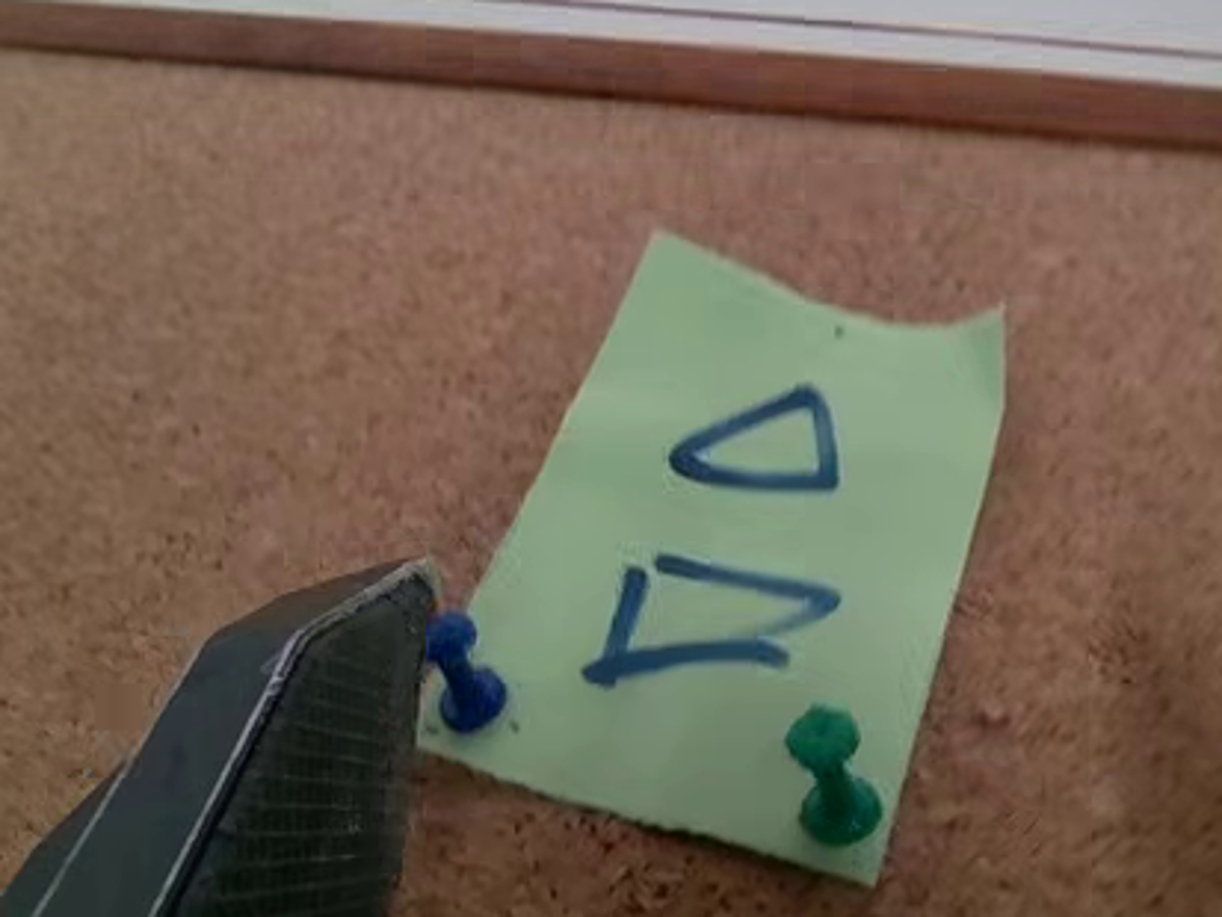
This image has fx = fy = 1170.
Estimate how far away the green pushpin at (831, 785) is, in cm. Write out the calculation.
True size ≈ 1.3 cm
Endpoints: (807, 712), (851, 843)
Apparent size = √((851 - 807)² + (843 - 712)²) = 138 px
Distance = focal length · true size / apparent size = 1170 · 1.3 / 138 = 11.0 cm
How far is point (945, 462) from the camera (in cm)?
14.4
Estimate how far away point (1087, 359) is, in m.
0.155
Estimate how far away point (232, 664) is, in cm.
7.4
